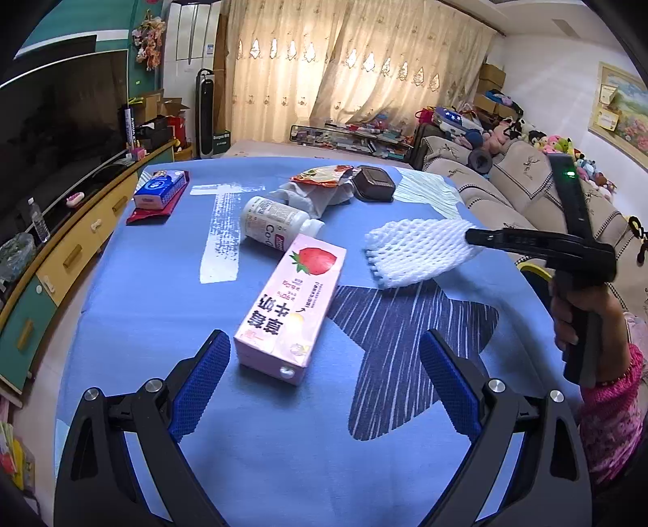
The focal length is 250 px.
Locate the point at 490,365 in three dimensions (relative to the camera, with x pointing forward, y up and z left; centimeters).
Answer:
(19.7, -10.0, -17.2)

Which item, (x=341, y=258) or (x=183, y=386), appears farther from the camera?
(x=341, y=258)

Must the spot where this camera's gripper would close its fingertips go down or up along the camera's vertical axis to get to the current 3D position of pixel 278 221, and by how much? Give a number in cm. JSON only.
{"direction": "up", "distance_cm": 7.9}

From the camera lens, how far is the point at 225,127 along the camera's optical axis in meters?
2.291

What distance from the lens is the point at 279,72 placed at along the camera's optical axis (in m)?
2.018

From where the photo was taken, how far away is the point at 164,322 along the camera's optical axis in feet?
0.605

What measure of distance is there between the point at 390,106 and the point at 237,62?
5.767 feet

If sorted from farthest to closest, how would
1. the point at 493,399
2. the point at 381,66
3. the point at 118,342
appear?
the point at 381,66 > the point at 118,342 > the point at 493,399

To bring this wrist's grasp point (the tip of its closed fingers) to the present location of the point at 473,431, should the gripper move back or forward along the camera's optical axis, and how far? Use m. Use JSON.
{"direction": "back", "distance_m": 0.078}

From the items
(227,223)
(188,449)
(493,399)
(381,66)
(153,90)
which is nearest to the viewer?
(493,399)

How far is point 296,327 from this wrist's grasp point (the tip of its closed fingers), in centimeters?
3.8

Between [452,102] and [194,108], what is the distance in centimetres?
275.2

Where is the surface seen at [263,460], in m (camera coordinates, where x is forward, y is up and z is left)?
(0.125, -0.127, 0.038)

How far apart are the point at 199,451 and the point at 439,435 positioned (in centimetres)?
17.6

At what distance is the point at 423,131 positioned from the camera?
2094 mm

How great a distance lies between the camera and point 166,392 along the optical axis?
2.49 inches

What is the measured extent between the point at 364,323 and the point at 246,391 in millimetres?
116

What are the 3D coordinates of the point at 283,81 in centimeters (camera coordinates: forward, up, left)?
(209.3, 197.7, 40.6)

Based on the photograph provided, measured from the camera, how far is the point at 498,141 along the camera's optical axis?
1700mm

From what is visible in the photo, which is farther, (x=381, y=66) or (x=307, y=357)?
(x=381, y=66)

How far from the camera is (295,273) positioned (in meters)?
0.199

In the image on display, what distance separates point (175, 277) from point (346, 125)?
270.0 centimetres

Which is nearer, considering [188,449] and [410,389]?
[188,449]

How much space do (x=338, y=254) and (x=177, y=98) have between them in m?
2.383

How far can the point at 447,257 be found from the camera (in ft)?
0.847

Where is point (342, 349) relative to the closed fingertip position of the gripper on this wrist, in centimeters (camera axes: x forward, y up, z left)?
(6.6, -3.2, -1.7)

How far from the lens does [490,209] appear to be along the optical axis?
3.954 ft
